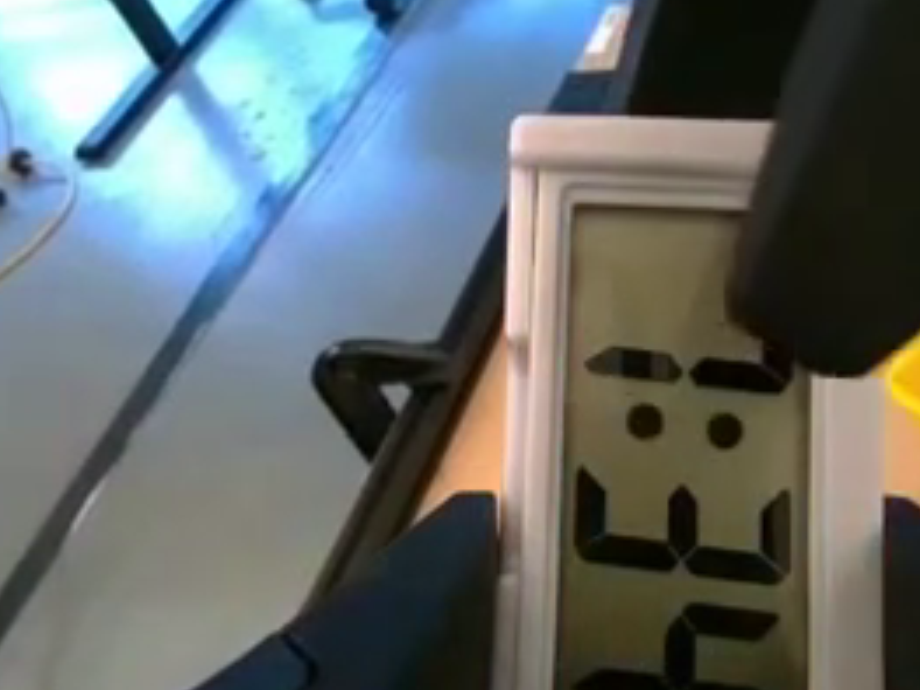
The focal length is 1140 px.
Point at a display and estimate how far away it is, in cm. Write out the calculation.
Location: (683, 614)
Endpoints: (565, 468), (806, 477)
Apparent size = √((806 − 565)² + (477 − 468)²) = 241 px
Physical size ≈ 2.1 cm
Depth = focal length × physical size / apparent size = 1140 × 2.1 / 241 = 9.9 cm
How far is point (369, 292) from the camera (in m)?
2.034
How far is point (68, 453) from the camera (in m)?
1.995
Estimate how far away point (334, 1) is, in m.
2.868
